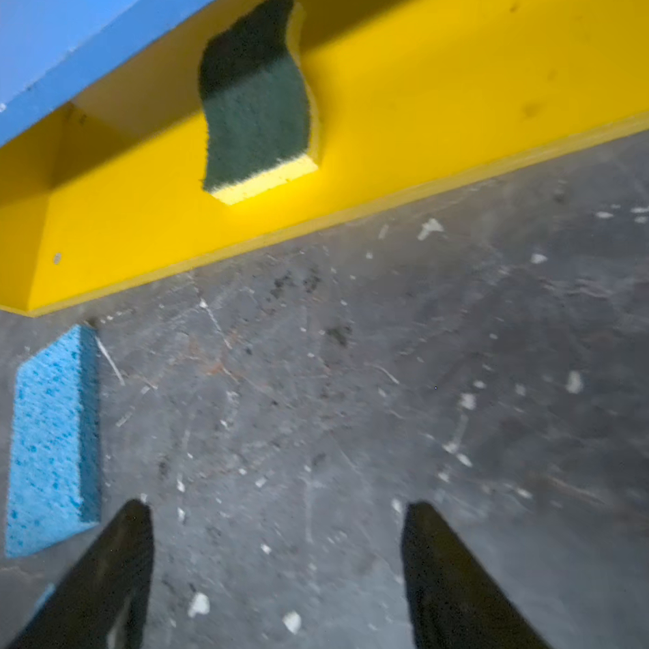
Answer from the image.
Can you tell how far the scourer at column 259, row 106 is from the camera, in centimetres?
25.0 centimetres

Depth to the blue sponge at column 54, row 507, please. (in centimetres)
28.1 centimetres

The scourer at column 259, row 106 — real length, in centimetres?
11.1 centimetres

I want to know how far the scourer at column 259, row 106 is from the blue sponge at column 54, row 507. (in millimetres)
255 millimetres

